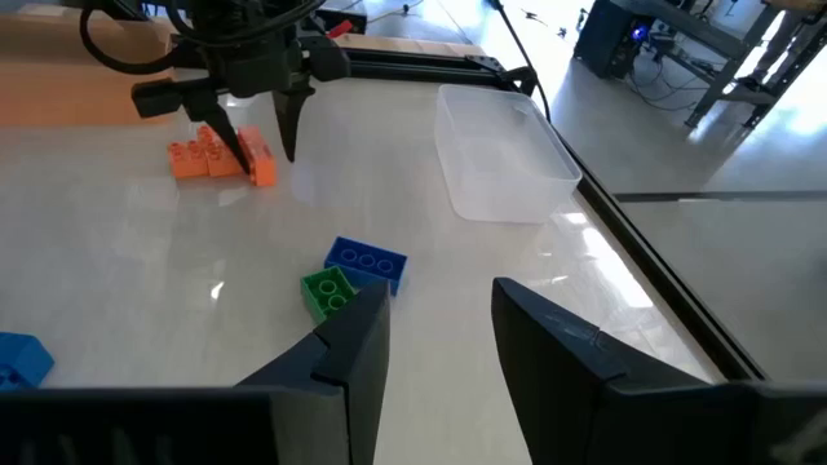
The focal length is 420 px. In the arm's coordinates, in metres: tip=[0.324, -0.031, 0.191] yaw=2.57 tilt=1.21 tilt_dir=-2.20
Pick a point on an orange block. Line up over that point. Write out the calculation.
Orange block: pixel (261, 168)
Where the gripper would land: below the image
Offset right in the image ≈ -0.134 m
Offset up in the image ≈ 0.277 m
Image right, in the arm's axes = (cos(yaw), sin(yaw)) = (cos(2.57), sin(2.57)) = (-0.841, 0.541)
Image up, in the arm's axes = (-sin(yaw), cos(yaw)) = (-0.541, -0.841)
Move = offset right · image right + offset up · image up = -0.134 · (-0.841, 0.541) + 0.277 · (-0.541, -0.841) = (-0.037, -0.305) m
New position = tip + move = (0.324, -0.031) + (-0.037, -0.305) = (0.287, -0.336) m
Length of the move = √((-0.037)² + (-0.305)²) = 0.307 m
Lined up before the move (within 0.02 m)? 0.307 ≥ 0.02, so no
